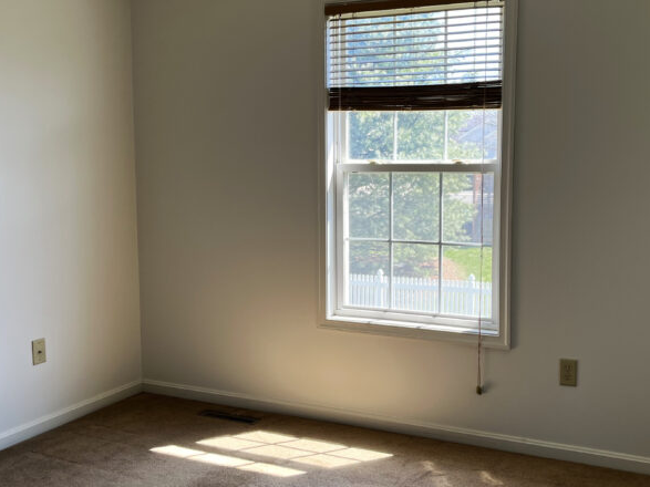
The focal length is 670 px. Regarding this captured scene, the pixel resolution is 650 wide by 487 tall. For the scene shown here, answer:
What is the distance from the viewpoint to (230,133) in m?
3.34

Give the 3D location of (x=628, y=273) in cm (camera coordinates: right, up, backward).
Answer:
(121, -12, -257)

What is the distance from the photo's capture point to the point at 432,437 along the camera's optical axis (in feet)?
9.81

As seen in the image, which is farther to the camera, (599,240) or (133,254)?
(133,254)

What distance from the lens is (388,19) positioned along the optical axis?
2949mm

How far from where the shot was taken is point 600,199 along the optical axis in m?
2.60

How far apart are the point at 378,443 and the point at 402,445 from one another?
11cm

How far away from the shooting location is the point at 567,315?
2.70 meters

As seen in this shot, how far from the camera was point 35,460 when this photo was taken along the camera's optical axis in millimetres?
2862

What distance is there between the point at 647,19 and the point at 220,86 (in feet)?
6.40

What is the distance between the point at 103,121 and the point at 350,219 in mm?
1349

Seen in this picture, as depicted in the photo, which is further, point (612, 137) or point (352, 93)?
point (352, 93)

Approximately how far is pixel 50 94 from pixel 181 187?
743 mm

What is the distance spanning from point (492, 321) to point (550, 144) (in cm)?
81

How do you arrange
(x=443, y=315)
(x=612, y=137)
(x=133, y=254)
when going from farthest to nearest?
(x=133, y=254) > (x=443, y=315) > (x=612, y=137)

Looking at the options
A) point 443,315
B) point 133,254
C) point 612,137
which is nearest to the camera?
point 612,137

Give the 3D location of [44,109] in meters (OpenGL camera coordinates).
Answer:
(-1.26, 0.61, -3.11)

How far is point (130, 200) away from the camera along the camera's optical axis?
142 inches

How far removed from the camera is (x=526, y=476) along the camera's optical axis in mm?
2596

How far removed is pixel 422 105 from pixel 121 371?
2.11m

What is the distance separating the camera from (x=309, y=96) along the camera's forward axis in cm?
313

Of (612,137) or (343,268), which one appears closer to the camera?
(612,137)

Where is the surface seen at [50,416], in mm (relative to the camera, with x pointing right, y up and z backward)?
(-1282, -812, -3214)
